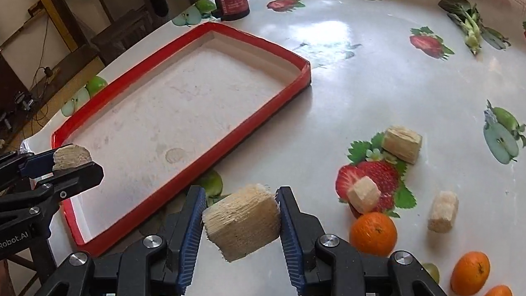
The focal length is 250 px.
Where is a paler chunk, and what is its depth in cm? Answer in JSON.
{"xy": [242, 225], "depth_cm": 9.4}
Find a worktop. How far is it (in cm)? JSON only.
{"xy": [377, 91], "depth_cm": 25.1}
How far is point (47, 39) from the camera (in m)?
1.516
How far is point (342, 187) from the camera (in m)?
0.197
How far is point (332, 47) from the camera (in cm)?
31.7
